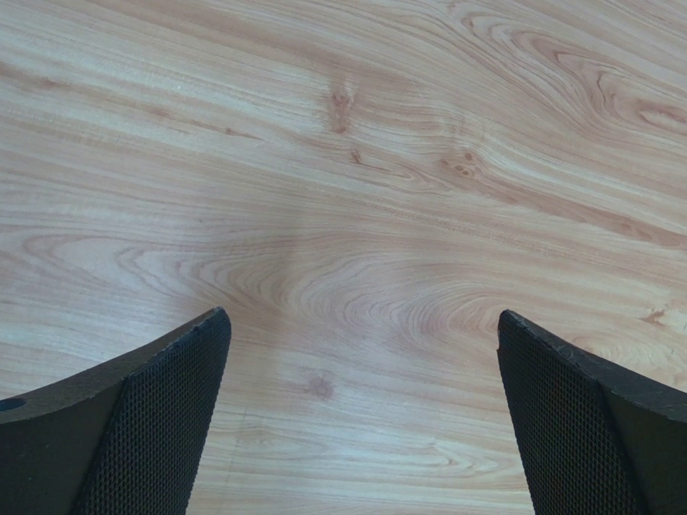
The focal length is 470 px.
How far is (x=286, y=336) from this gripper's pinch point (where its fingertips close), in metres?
0.13

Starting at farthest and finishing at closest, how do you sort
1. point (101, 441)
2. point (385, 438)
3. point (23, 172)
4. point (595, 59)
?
point (595, 59)
point (385, 438)
point (23, 172)
point (101, 441)

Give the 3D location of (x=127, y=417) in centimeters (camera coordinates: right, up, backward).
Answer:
(-4.0, -3.0, -8.8)

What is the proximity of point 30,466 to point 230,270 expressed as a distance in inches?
8.11

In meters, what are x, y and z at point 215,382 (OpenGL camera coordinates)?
(-0.037, -0.037, -0.137)

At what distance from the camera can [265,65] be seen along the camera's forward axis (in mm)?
277

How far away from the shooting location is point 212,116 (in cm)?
26.8

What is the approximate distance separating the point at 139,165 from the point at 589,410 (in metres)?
0.25

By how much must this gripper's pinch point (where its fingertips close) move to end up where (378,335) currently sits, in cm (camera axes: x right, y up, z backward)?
(1.5, -2.8, -13.8)

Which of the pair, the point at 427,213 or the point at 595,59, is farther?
the point at 595,59

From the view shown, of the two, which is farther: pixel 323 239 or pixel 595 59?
pixel 595 59

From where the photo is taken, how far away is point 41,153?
24.5 centimetres

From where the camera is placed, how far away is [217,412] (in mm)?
261

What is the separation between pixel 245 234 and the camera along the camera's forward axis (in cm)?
26.9

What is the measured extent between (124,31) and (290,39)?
0.299 ft

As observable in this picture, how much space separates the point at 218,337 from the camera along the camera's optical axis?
0.14 meters

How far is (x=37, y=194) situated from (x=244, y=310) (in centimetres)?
12.0

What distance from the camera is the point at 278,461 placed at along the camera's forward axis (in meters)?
0.27

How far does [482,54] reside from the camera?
31.5cm

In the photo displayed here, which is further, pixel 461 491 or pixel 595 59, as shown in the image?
pixel 595 59

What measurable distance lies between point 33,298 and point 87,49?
13.4 centimetres

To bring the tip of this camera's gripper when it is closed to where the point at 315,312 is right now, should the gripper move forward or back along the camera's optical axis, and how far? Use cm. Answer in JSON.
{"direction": "forward", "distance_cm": 12.9}

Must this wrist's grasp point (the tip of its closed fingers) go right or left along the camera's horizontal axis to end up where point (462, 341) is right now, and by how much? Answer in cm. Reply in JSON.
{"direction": "right", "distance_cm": 7.2}

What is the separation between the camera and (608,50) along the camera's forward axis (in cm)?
34.3

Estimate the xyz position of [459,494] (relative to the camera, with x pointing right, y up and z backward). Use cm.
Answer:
(7.6, -15.4, -29.5)

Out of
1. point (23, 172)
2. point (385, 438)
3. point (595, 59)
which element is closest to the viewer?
point (23, 172)

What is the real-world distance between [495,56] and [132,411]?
1.047 feet
